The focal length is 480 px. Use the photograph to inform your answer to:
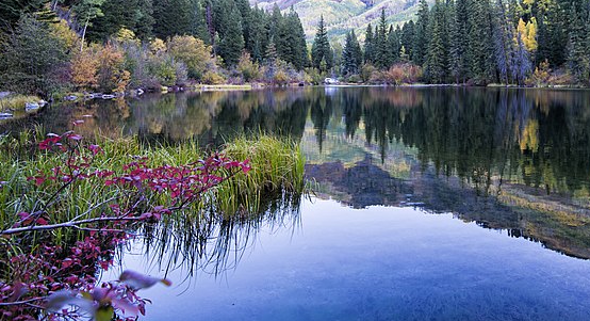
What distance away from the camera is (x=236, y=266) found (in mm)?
4960

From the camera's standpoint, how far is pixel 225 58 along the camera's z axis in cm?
7429

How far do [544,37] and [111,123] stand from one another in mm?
57918

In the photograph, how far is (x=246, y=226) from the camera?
6219 mm

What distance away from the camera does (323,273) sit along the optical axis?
15.5 feet

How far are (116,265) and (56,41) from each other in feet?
88.6

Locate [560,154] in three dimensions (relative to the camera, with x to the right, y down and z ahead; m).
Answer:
(6.40, -0.15, 11.53)

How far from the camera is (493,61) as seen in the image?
5890 cm

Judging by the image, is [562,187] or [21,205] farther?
[562,187]

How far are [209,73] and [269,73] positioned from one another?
13.1 meters

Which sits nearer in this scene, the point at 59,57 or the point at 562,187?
the point at 562,187

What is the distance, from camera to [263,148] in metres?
7.81

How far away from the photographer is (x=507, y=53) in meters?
55.5

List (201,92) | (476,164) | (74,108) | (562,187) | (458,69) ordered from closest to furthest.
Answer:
1. (562,187)
2. (476,164)
3. (74,108)
4. (201,92)
5. (458,69)

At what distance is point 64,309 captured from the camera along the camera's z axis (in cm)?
316

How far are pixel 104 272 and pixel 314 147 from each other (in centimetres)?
882

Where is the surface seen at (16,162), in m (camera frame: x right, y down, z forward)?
(-3.56, 0.03, 6.08)

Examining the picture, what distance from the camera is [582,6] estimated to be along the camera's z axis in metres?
61.6

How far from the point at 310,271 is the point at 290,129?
11.5m

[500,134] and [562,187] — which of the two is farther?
[500,134]

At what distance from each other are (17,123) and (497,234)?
50.4 ft

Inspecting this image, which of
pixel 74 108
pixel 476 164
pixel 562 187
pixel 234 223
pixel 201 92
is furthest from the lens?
pixel 201 92

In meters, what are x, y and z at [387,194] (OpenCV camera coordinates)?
(1.54, 0.57, 7.97)
